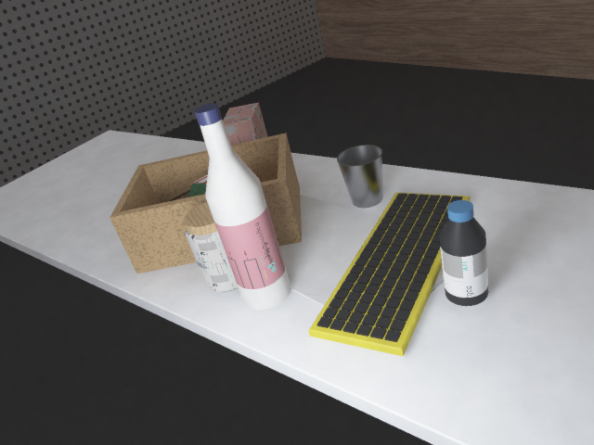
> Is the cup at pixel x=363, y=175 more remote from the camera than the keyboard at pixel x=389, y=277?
yes
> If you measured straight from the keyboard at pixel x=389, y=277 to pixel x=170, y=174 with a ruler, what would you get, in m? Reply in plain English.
Pixel x=170, y=174 lies at a distance from the keyboard at pixel x=389, y=277 of about 0.507 m.
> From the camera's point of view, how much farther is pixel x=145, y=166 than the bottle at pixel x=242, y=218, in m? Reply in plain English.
Depth-wise, pixel x=145, y=166 exceeds the bottle at pixel x=242, y=218 by 0.337 m.
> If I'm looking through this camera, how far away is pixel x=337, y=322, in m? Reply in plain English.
The depth of pixel x=337, y=322 is 0.697 m.
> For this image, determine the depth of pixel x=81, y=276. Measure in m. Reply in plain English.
The estimated depth of pixel x=81, y=276 from the camera is 1.007 m.
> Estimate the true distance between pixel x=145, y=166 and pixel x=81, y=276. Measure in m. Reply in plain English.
The vector from pixel x=145, y=166 to pixel x=81, y=276 has a length of 0.245 m.
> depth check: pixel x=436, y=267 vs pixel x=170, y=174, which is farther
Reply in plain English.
Checking pixel x=436, y=267 against pixel x=170, y=174, the farther from the camera turns out to be pixel x=170, y=174.
